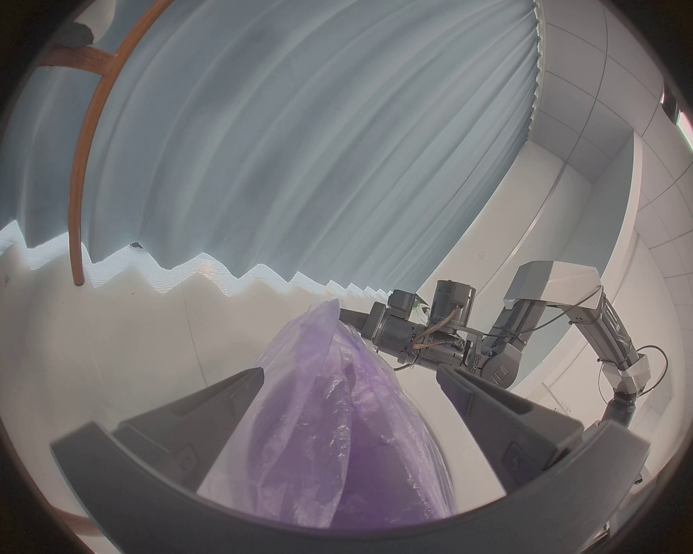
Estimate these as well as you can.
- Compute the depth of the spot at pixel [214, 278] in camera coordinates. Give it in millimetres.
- 486 mm
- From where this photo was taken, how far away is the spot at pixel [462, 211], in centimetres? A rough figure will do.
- 142 cm
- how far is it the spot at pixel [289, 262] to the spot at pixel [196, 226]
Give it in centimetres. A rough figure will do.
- 36 cm
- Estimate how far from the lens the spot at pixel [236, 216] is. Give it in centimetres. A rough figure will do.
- 44 cm
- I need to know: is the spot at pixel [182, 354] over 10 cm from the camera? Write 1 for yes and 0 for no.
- 1
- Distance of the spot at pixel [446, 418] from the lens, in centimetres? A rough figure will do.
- 58 cm
